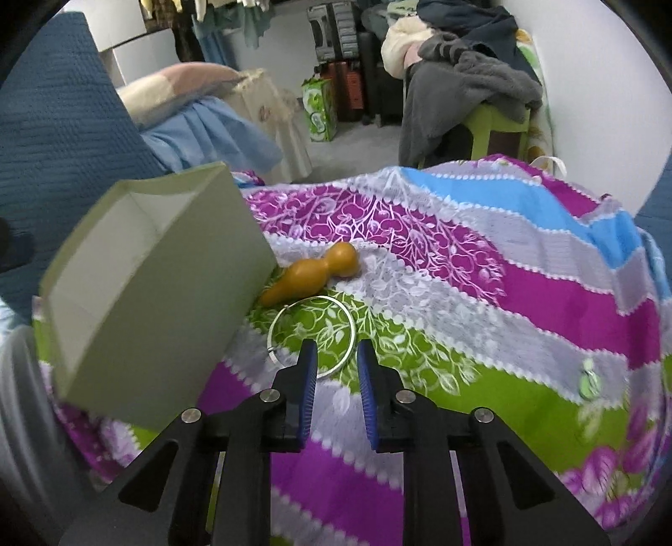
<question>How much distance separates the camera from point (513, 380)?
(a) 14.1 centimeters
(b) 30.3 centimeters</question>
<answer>(a)</answer>
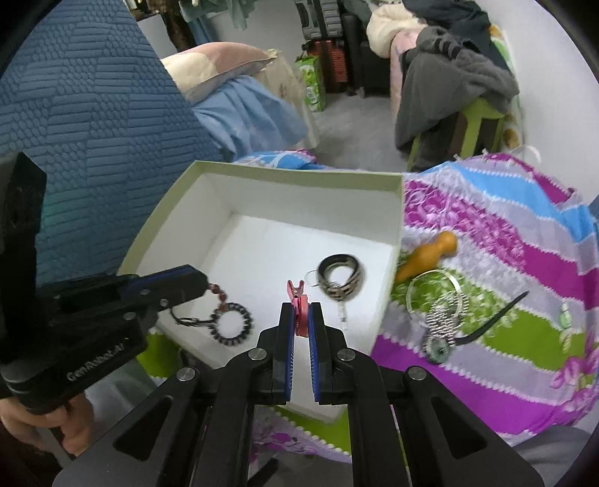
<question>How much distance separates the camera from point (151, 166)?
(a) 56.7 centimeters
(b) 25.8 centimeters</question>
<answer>(b)</answer>
